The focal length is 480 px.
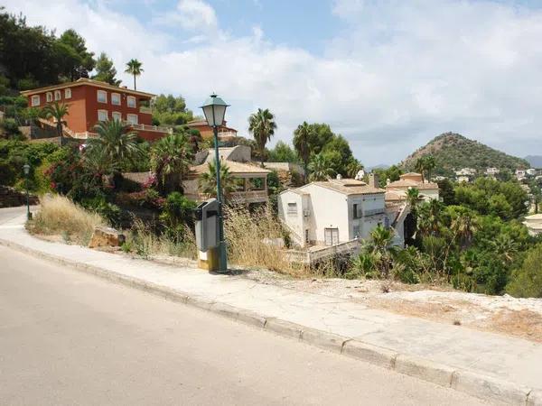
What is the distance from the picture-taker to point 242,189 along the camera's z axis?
1684 inches

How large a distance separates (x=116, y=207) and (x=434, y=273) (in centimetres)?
2639

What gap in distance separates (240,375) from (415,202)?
47094mm

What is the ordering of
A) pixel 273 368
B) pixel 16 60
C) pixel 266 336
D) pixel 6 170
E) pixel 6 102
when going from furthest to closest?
pixel 16 60 > pixel 6 102 > pixel 6 170 > pixel 266 336 > pixel 273 368

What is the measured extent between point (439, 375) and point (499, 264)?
40.7 m

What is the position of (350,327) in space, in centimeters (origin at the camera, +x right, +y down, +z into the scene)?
(92, 145, 557)

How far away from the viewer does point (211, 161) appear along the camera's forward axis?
4872 cm

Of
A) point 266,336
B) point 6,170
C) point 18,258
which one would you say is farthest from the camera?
point 6,170

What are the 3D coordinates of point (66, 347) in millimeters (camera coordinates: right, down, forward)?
(-2322, 1646, 5414)

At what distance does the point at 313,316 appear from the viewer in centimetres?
609

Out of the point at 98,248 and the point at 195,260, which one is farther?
the point at 98,248

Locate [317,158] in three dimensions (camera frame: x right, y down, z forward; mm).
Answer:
(5507, -5294, 56469)

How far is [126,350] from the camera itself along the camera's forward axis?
208 inches

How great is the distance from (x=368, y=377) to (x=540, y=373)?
4.72ft

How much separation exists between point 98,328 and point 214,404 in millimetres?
2851

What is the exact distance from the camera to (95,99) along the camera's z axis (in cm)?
5075

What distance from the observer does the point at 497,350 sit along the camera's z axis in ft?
15.1

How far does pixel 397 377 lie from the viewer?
4387 millimetres

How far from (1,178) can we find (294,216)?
2421cm

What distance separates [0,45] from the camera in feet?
209

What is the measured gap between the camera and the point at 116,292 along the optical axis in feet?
27.8

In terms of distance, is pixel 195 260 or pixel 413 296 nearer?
pixel 413 296
